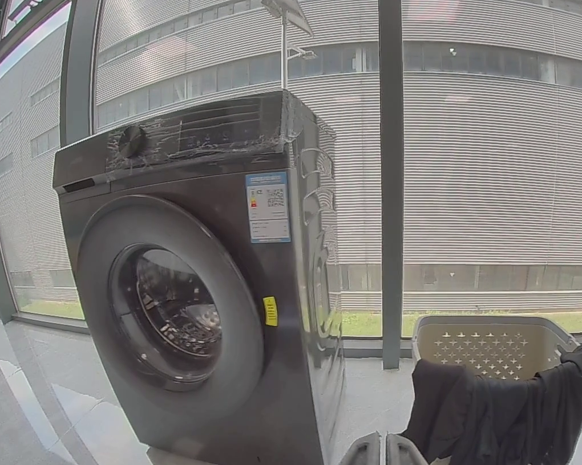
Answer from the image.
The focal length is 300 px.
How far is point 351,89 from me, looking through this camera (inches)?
The camera is 39.9 inches from point 351,89.
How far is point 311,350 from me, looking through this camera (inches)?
The camera is 20.9 inches from point 311,350.
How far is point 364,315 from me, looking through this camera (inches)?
The camera is 44.5 inches from point 364,315.
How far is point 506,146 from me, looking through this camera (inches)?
The camera is 34.1 inches from point 506,146.
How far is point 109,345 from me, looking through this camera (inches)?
The camera is 24.7 inches from point 109,345.
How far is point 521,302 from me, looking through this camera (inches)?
The camera is 36.4 inches from point 521,302.
